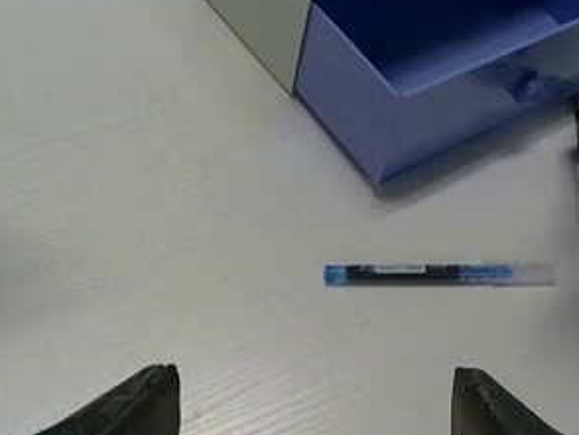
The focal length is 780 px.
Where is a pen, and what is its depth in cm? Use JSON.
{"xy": [501, 272], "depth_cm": 46.0}
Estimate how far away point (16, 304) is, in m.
0.395
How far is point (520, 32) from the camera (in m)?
0.574
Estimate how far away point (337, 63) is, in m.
0.442
